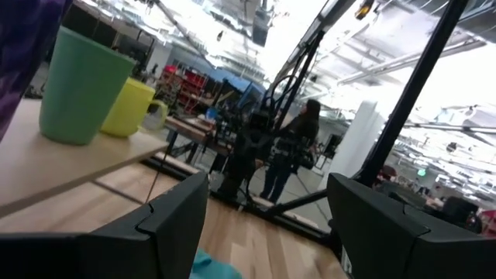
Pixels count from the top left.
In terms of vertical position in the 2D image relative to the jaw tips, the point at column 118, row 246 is further down.
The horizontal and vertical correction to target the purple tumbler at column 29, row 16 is 17.6 centimeters to the left and 8.0 centimeters up.
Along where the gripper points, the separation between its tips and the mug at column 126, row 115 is 28.7 centimeters.
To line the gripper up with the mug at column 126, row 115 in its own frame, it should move 20.5 centimeters to the left and 4.1 centimeters down.
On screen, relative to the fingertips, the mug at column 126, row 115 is higher.
